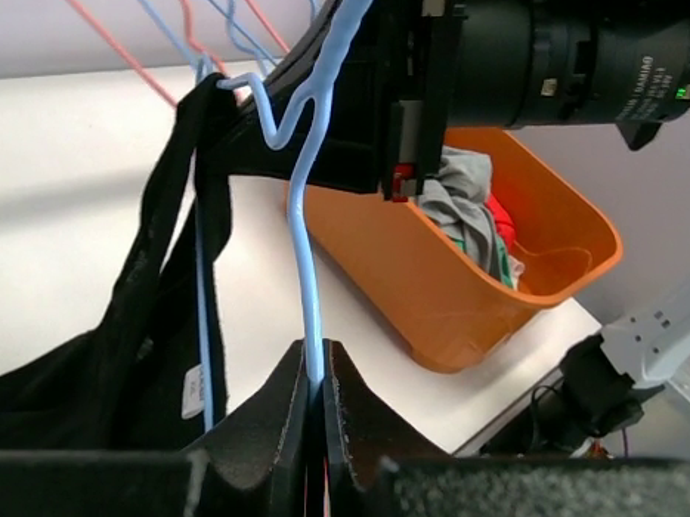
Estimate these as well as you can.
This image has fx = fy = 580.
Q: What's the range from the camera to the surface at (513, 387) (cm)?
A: 70.0 cm, roughly.
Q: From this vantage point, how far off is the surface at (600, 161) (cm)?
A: It's about 85.7 cm away.
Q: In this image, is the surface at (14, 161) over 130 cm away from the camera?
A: No
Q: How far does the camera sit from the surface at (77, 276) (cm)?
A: Roughly 57.8 cm.
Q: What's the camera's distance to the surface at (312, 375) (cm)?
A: It's roughly 11.8 cm from the lens.
